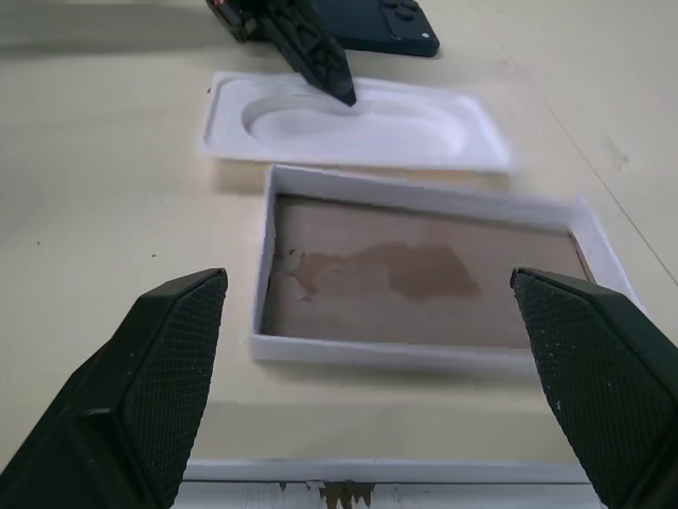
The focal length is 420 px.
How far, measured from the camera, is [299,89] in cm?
27.7

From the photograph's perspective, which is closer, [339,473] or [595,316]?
[595,316]

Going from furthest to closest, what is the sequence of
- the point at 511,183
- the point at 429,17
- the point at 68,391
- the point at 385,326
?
the point at 429,17 > the point at 511,183 > the point at 385,326 > the point at 68,391

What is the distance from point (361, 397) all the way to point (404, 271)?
2.72 inches

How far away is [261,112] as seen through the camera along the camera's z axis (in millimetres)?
268

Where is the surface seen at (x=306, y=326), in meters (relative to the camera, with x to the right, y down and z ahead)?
(-0.011, 0.031, 0.179)

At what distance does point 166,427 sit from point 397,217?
7.13 inches

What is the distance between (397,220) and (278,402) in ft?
0.38

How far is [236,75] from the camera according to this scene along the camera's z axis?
0.894 feet

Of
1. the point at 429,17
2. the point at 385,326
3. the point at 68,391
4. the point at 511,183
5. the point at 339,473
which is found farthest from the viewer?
the point at 429,17

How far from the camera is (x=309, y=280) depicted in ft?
0.64

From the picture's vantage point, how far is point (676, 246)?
10.20 inches

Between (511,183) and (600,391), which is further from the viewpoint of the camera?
(511,183)

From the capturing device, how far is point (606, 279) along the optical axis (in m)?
0.22

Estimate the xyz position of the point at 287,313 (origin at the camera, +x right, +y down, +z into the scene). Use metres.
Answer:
(-0.020, 0.026, 0.181)

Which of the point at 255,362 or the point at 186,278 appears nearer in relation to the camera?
the point at 186,278

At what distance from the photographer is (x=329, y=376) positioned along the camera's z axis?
0.17 metres

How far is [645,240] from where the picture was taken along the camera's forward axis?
0.26 meters

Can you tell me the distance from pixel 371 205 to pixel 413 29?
20.4 centimetres

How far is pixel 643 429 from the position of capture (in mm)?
61

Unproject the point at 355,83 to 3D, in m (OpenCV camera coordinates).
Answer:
(0.015, -0.120, 0.293)

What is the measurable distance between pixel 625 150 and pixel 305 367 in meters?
0.30

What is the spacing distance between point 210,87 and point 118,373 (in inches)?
10.20
